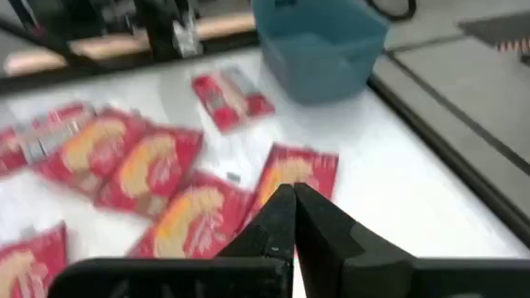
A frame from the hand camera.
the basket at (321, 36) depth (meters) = 0.689
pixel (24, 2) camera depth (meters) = 2.110
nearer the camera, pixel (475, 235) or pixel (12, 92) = pixel (475, 235)
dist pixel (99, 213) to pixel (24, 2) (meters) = 2.528
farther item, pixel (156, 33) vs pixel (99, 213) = pixel (156, 33)
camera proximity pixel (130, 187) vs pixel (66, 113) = pixel (130, 187)
